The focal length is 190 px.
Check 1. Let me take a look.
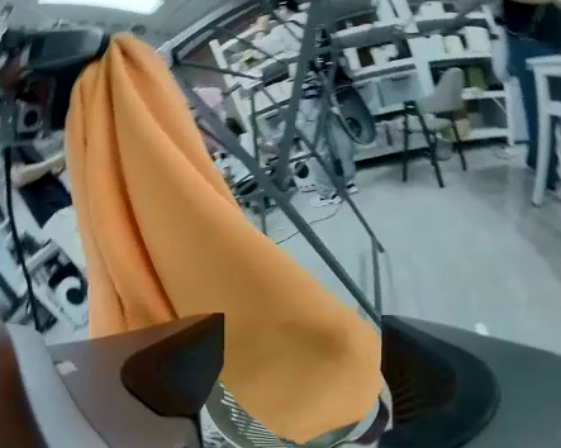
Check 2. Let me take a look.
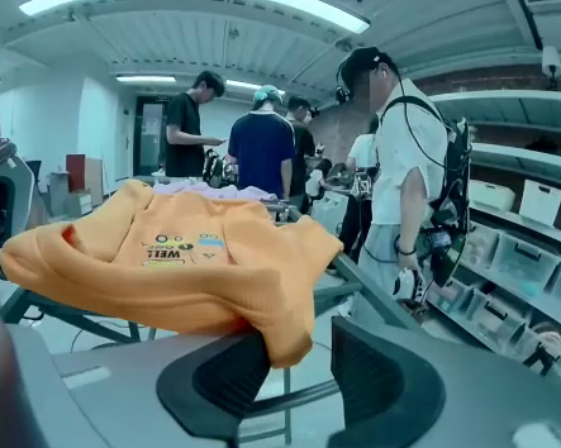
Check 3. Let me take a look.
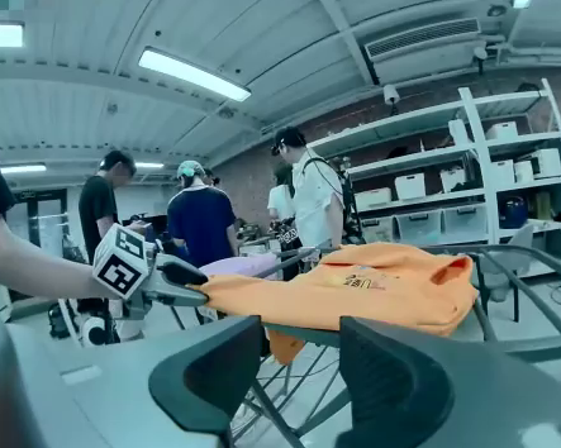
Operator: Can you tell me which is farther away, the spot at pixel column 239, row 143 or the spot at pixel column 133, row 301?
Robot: The spot at pixel column 239, row 143
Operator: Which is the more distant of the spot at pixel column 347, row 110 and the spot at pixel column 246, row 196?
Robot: The spot at pixel column 246, row 196
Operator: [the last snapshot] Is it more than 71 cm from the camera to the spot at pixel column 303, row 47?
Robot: Yes
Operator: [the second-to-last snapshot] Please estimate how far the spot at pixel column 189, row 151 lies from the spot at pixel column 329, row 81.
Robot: 341 cm
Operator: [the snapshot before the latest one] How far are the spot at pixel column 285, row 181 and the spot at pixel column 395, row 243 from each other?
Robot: 77 cm
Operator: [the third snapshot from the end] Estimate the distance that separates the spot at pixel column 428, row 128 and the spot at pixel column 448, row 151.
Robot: 76 cm
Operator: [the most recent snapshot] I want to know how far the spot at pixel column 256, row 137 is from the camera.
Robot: 337 cm
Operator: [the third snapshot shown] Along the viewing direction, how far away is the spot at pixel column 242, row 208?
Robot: 385 cm
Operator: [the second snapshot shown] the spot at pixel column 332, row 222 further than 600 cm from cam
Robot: No
